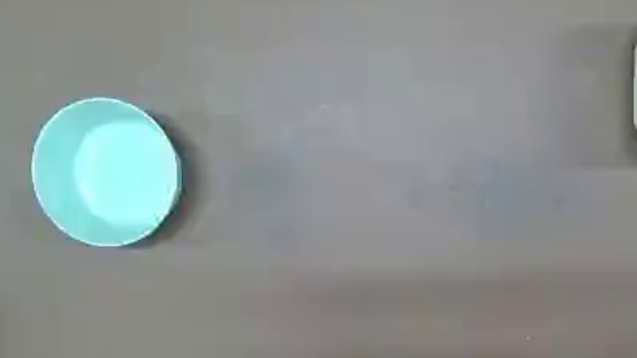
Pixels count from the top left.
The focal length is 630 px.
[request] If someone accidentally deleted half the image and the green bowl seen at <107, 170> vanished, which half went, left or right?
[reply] left
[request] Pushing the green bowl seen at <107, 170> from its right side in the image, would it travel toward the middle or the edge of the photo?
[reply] the edge
